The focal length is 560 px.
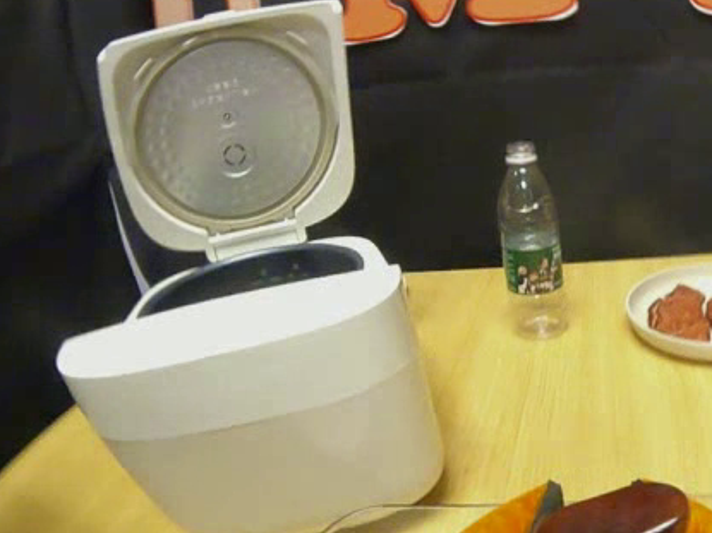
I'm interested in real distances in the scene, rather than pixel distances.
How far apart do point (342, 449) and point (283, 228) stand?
0.997 feet

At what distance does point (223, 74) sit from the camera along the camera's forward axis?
1.590 ft

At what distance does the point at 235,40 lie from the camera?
46.4cm

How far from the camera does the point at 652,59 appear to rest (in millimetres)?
614

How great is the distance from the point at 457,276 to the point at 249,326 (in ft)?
1.83

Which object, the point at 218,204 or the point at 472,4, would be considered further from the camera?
the point at 472,4

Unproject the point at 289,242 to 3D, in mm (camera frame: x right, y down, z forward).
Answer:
(-72, -27, 582)

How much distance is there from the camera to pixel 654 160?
0.67 meters

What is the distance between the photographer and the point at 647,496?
3.24 inches

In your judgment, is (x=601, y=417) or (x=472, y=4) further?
(x=472, y=4)

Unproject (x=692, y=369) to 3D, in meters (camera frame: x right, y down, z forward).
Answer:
(0.313, 0.118, 0.444)

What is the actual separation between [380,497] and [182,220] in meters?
0.36

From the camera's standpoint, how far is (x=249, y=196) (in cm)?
55.6

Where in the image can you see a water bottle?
[527,239]

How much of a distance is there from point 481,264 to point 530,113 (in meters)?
0.28

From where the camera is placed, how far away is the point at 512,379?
1.700 ft

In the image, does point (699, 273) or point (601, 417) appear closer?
point (601, 417)

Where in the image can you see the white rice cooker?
[253,407]

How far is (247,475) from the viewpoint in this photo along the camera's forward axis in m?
0.33
